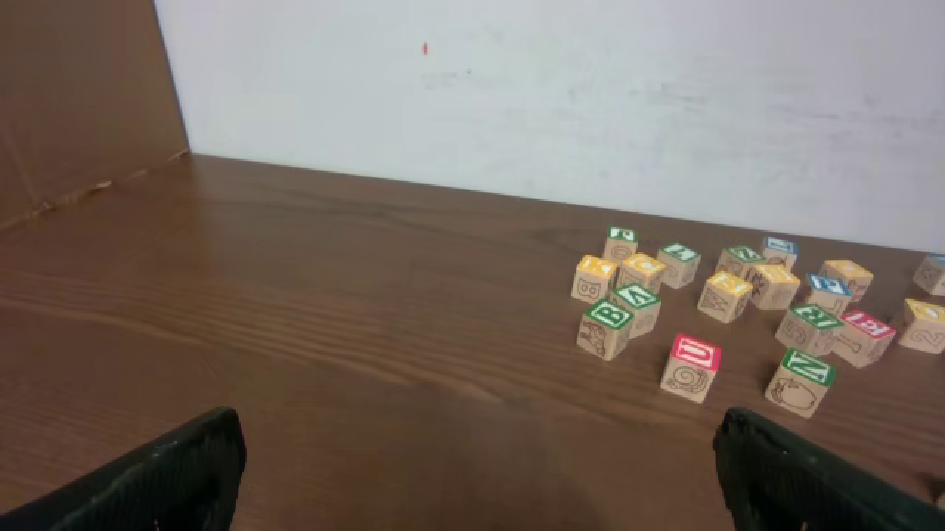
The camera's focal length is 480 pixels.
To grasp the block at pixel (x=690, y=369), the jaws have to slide right.
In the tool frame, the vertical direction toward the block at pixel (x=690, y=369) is down.
